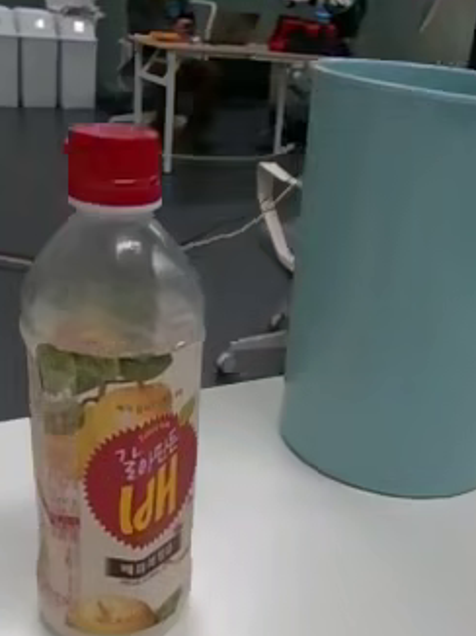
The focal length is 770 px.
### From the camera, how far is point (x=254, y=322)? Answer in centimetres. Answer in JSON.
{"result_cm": 295.8}

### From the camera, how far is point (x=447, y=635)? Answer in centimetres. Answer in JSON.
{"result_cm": 32.9}

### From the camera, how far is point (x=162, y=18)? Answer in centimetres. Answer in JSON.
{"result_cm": 489.3}

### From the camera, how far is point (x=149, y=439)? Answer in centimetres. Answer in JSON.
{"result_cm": 28.1}

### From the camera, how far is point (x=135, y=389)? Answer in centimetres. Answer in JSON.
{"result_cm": 27.0}

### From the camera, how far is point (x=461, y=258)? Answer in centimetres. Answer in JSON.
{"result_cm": 37.7}

